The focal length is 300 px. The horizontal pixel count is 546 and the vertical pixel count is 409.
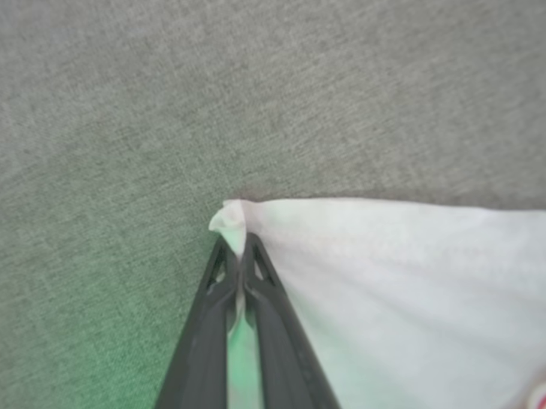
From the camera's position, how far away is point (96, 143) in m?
0.09

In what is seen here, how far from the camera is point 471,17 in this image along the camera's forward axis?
0.351ft

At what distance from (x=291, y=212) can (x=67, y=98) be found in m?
0.08

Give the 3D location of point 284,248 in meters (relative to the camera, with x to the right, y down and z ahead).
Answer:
(0.003, 0.014, 0.095)

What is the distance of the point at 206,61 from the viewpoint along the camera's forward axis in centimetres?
9.5

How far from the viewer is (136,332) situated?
96 mm

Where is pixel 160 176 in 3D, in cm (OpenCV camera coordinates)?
(-3.8, -0.9, 9.4)

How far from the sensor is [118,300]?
0.310 feet

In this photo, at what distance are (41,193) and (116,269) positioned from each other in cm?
3.7

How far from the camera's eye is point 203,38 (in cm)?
9.5

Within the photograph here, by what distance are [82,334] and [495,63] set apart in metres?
0.18

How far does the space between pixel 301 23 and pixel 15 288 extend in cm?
13.6

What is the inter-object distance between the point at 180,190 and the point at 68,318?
0.06 metres

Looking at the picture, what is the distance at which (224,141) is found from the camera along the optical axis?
0.10 metres

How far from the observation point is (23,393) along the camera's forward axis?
0.305 ft

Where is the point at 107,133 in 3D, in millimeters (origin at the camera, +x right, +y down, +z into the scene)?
(-56, -24, 91)

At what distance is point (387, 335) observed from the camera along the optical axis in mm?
97

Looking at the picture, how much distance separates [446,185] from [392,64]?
0.05m
